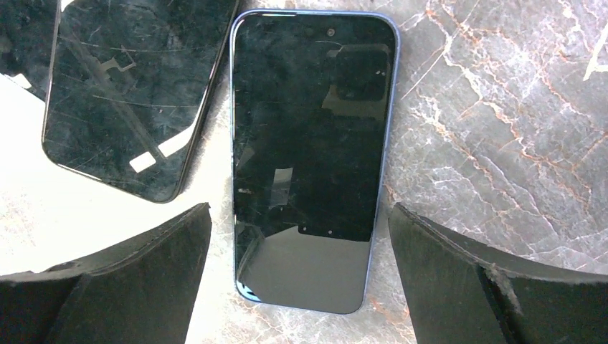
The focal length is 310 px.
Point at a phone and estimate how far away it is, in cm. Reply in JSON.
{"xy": [313, 57], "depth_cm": 13.0}
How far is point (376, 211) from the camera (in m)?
0.150
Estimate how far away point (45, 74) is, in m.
0.148
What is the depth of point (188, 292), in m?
0.119
